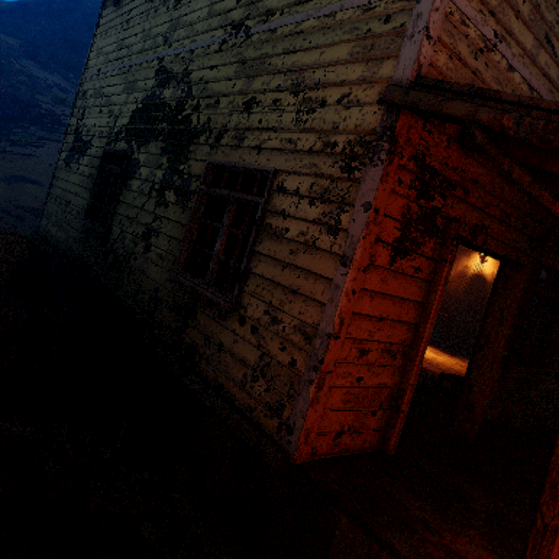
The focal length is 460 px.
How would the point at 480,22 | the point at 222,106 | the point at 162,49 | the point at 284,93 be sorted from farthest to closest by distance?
the point at 162,49
the point at 222,106
the point at 284,93
the point at 480,22

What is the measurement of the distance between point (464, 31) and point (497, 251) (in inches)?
88.3

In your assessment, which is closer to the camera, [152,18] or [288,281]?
[288,281]

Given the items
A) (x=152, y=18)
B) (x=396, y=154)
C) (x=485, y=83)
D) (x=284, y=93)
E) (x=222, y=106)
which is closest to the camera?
(x=396, y=154)

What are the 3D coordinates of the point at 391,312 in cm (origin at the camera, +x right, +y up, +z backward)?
(101, -28, -422)

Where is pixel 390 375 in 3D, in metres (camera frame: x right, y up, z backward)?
(1.04, -0.89, -4.47)

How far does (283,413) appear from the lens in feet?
13.3

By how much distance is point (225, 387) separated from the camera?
186 inches

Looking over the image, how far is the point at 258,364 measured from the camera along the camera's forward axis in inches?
173

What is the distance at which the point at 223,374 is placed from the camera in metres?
4.76

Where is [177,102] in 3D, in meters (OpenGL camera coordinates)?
(-1.53, 2.66, -6.72)

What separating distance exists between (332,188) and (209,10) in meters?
4.21

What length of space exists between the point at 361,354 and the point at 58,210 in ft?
28.6

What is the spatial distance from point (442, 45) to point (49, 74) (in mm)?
40293

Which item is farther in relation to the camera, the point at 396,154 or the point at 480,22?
the point at 480,22

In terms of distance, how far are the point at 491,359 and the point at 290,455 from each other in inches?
118

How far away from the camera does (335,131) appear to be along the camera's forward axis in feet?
13.5

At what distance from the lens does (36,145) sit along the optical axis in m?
23.2

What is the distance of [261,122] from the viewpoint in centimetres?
499

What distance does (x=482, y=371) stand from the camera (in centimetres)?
566

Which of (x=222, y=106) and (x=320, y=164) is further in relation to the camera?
(x=222, y=106)

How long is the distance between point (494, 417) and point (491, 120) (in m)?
4.55

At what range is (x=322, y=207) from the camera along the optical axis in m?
4.10
